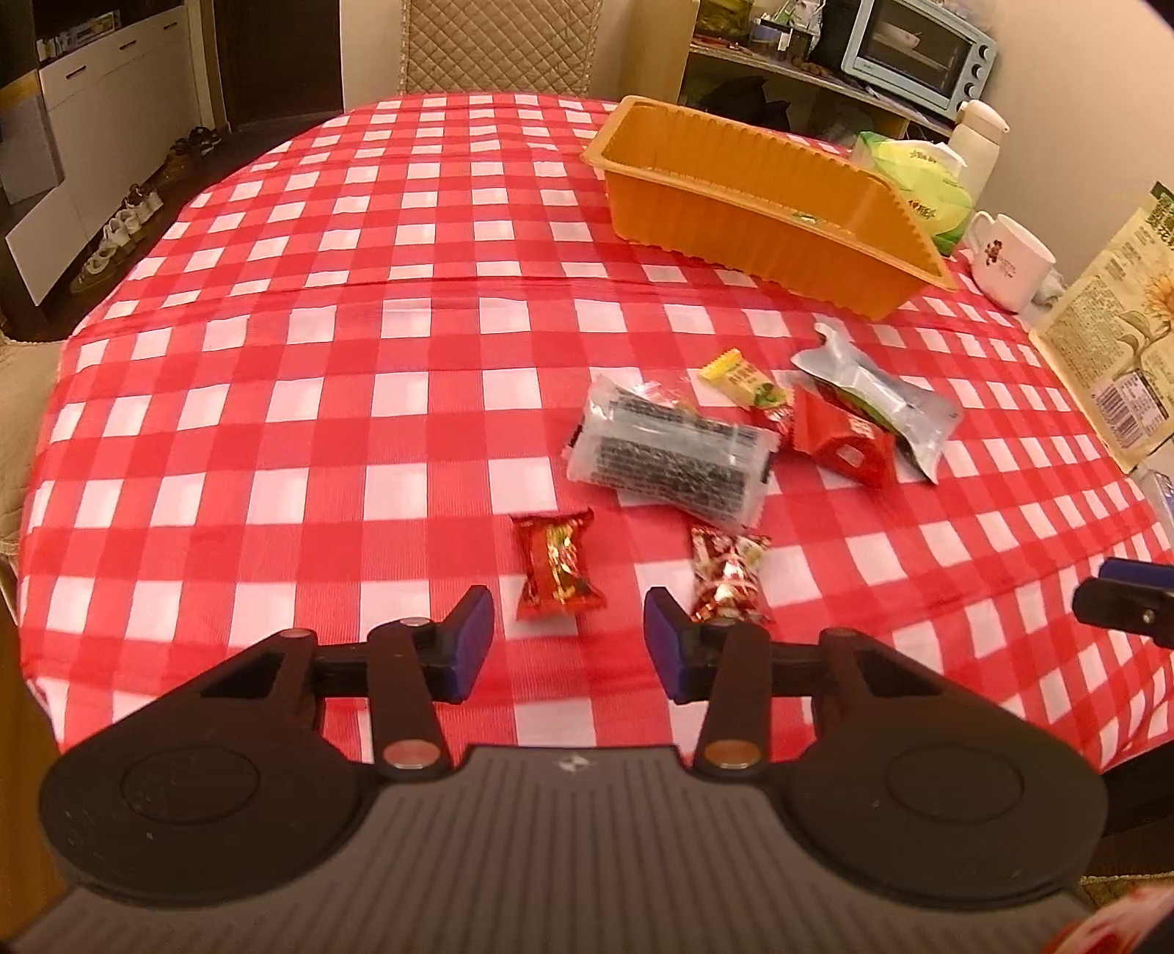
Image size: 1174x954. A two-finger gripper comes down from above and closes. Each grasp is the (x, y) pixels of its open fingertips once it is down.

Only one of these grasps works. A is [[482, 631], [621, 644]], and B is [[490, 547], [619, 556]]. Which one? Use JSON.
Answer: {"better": "B", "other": "slips"}

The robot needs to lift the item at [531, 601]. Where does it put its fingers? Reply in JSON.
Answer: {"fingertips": [[495, 562], [612, 567]]}

